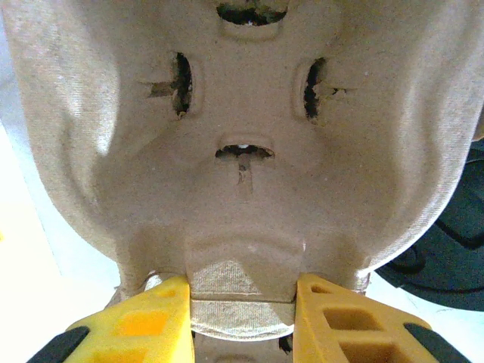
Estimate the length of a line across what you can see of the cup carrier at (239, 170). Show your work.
Real span ≈ 10.3 cm
Opposite edges: (38, 170), (461, 170)
Apparent span = 461 − 38 = 423 px
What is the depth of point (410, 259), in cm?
12.2
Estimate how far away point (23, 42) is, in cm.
6.3
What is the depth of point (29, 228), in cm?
16.3
